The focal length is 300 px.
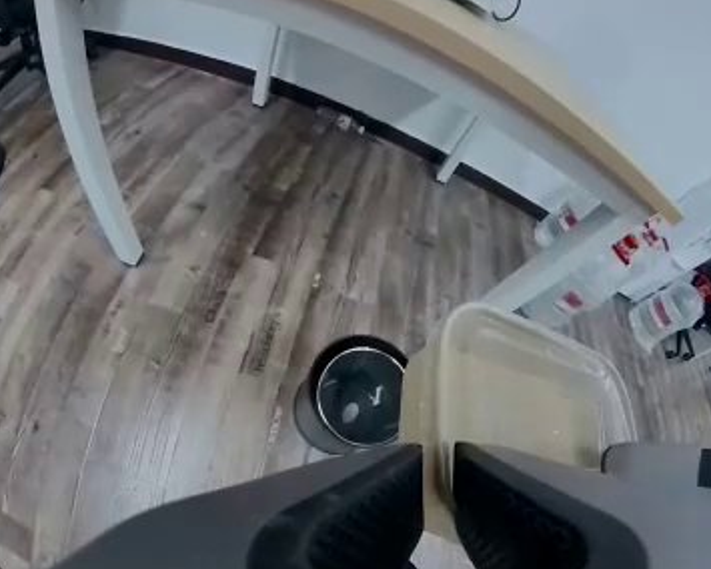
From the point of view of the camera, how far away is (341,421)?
78.3 cm

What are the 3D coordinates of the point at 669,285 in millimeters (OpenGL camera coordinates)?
(1990, 20, -1298)

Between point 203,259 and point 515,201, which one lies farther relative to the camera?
point 515,201

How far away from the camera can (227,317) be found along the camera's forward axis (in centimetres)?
87.6

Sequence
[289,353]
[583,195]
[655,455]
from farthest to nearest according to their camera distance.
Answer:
[583,195], [289,353], [655,455]

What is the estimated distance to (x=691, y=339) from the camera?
1.585m

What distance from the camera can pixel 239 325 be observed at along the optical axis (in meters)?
0.874

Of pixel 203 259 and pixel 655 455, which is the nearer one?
pixel 655 455

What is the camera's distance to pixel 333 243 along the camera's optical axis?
3.641 feet

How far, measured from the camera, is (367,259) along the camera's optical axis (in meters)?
1.114

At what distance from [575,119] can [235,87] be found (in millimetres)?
1662

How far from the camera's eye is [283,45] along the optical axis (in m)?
1.271

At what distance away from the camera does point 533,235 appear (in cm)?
157.3

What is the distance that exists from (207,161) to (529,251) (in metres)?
1.575

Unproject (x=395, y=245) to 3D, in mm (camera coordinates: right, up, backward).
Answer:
(153, 155, -1192)

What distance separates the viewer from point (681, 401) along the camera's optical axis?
1.279 m

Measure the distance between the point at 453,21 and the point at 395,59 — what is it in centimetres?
8.4

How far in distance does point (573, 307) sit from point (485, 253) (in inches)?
19.05

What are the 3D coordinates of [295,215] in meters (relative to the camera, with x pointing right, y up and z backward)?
(-0.220, 0.248, -1.126)

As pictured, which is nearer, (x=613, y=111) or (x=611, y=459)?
(x=611, y=459)

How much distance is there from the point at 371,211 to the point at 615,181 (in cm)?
99.8

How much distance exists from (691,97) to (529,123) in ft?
5.263

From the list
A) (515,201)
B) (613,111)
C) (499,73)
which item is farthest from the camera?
(515,201)
